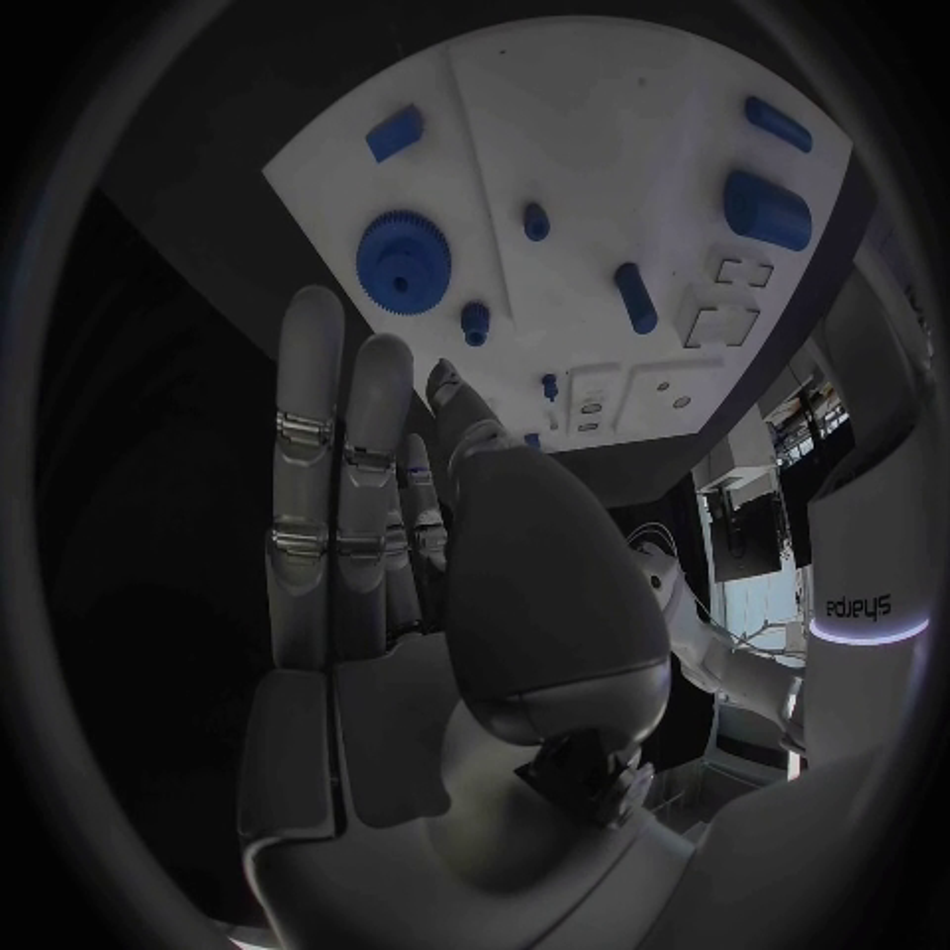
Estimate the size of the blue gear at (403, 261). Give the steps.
Real size ≈ 5.5 cm
Edges: (403, 210), (403, 313)
Size in pixels = 313 − 210 = 103 px
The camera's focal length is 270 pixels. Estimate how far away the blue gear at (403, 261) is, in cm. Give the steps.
Depth = focal length × real size / size in pixels = 270 × 5.5 / 103 = 14.4 cm
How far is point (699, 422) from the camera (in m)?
0.295
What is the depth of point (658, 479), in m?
0.505
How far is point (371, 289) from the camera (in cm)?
15.1
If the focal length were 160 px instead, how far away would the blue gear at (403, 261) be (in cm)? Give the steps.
Depth = focal length × real size / size in pixels = 160 × 5.5 / 103 = 8.5 cm
